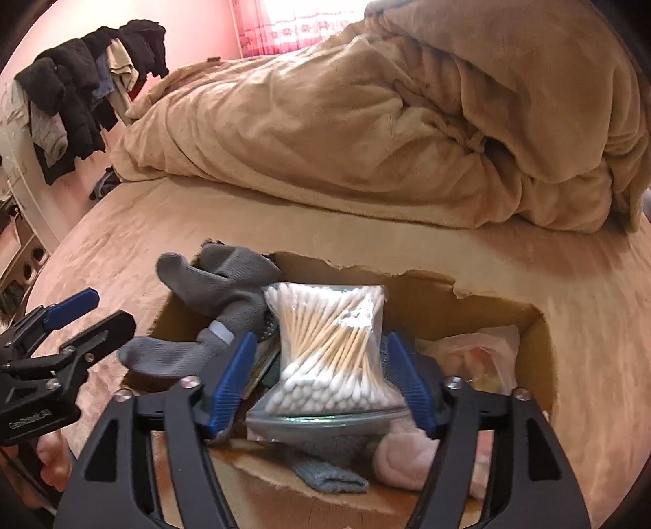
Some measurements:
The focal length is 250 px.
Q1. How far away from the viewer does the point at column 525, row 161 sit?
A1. 0.196 m

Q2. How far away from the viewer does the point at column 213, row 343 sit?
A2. 0.127 m

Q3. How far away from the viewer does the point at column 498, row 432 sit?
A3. 0.056 m

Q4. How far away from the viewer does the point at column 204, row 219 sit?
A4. 0.329 m

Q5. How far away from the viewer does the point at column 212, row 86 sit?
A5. 0.360 m

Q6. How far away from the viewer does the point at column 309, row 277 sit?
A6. 0.165 m

